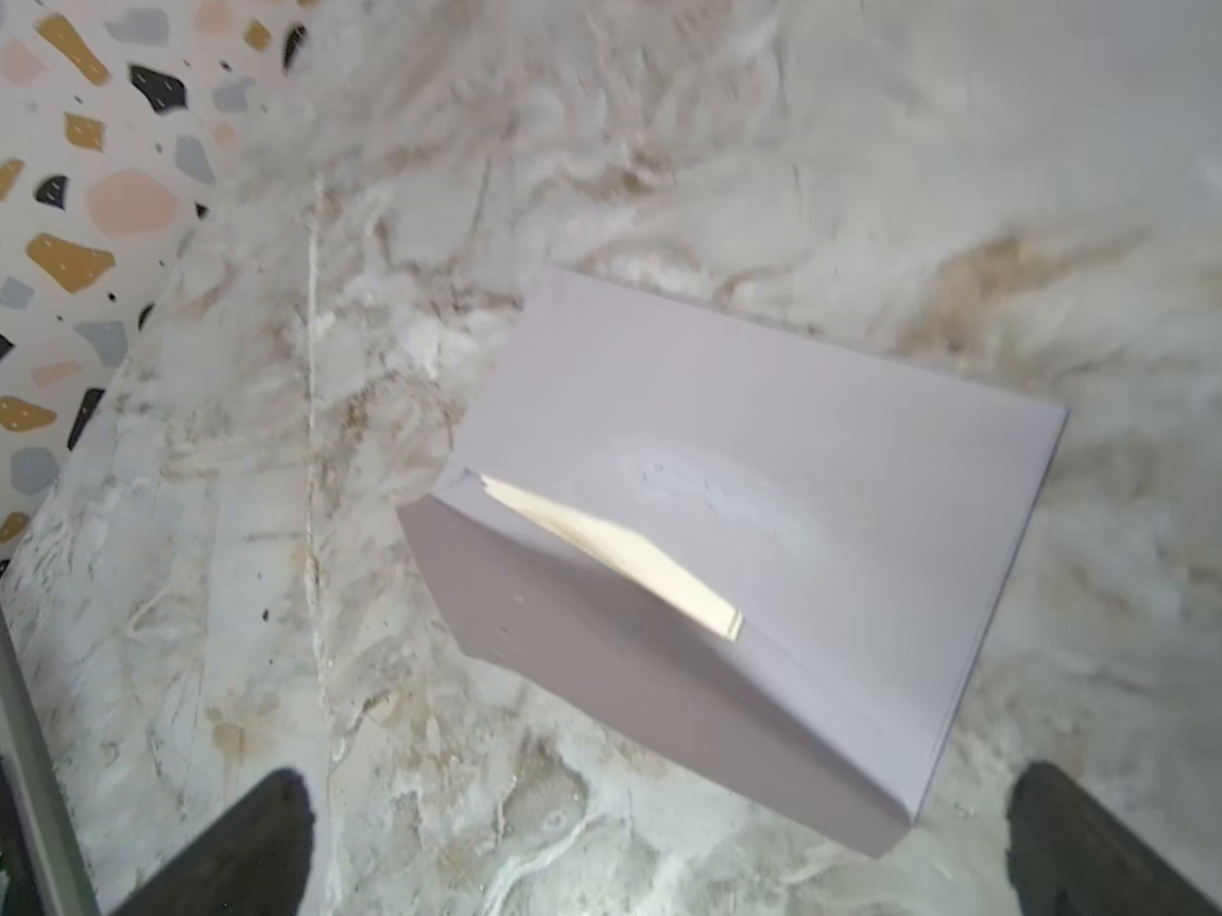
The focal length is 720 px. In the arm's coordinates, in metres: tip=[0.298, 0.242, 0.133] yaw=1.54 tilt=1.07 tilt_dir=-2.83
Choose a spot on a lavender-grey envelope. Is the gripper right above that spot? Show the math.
Lavender-grey envelope: pixel (759, 446)
Where the gripper would land: (893, 808)
Offset right in the image ≈ -0.026 m
Offset up in the image ≈ 0.100 m
Image right, in the arm's axes = (cos(yaw), sin(yaw)) = (cos(1.54), sin(1.54)) = (0.031, 1.000)
Image up, in the arm's axes = (-sin(yaw), cos(yaw)) = (-1.000, 0.031)
Move = offset right × image right + offset up × image up = -0.026 × (0.031, 1.000) + 0.100 × (-1.000, 0.031) = (-0.101, -0.023) m
New position = tip + move = (0.298, 0.242) + (-0.101, -0.023) = (0.197, 0.219) m
Length of the move = √((-0.101)² + (-0.023)²) = 0.104 m
Lined up (within 0.02 m)? 0.104 ≥ 0.02, so no
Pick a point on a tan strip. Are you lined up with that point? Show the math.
Tan strip: pixel (611, 552)
Where the gripper would land: (893, 808)
Offset right in the image ≈ -0.086 m
Offset up in the image ≈ 0.076 m
Image right, in the arm's axes = (cos(yaw), sin(yaw)) = (cos(1.54), sin(1.54)) = (0.031, 1.000)
Image up, in the arm's axes = (-sin(yaw), cos(yaw)) = (-1.000, 0.031)
Move = offset right × image right + offset up × image up = -0.086 × (0.031, 1.000) + 0.076 × (-1.000, 0.031) = (-0.079, -0.084) m
New position = tip + move = (0.298, 0.242) + (-0.079, -0.084) = (0.219, 0.158) m
Length of the move = √((-0.079)² + (-0.084)²) = 0.115 m
Lined up (within 0.02 m)? 0.115 ≥ 0.02, so no
